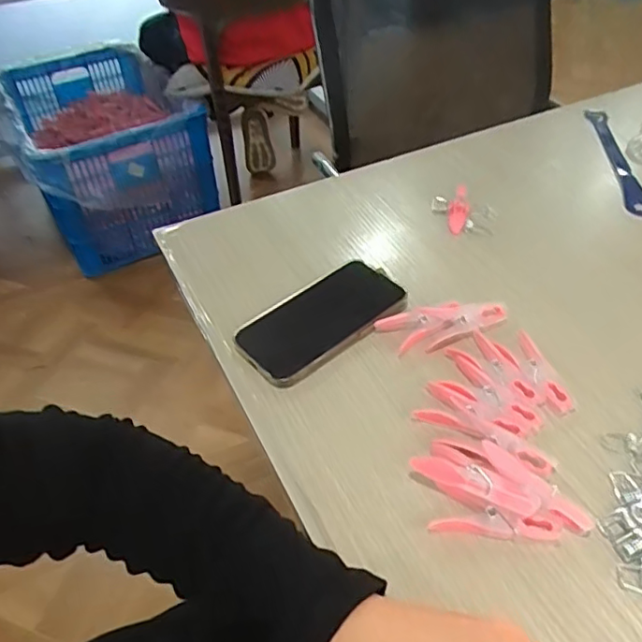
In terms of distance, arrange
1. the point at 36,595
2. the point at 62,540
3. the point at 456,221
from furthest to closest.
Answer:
1. the point at 36,595
2. the point at 456,221
3. the point at 62,540

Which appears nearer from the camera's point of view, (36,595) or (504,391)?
(504,391)

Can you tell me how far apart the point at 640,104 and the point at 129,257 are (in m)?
1.26

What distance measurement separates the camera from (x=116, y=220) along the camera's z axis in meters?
1.45

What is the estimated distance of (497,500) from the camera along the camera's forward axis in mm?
354

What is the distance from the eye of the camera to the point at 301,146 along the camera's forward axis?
5.849 ft

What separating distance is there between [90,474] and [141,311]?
1258 mm

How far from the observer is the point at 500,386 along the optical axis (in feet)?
1.39

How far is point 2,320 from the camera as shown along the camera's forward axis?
55.81 inches

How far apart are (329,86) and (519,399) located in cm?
65.8

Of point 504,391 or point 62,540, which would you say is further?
point 504,391

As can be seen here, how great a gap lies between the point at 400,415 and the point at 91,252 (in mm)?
1342

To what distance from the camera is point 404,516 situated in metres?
0.37

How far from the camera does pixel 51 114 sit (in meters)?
1.49

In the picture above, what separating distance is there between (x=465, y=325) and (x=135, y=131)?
1.07 metres

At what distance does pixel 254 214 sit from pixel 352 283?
5.67 inches

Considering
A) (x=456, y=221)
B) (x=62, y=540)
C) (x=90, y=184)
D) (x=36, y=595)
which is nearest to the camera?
(x=62, y=540)

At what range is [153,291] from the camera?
5.015 feet

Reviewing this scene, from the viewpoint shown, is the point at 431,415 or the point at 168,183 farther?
the point at 168,183

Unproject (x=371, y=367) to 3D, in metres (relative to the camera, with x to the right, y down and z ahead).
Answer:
(0.039, 0.036, 0.450)

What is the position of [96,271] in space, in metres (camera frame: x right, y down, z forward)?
(-0.629, -0.138, 1.633)

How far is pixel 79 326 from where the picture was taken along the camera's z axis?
1431 millimetres

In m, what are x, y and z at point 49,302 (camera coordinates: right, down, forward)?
(-0.673, -0.045, 1.440)
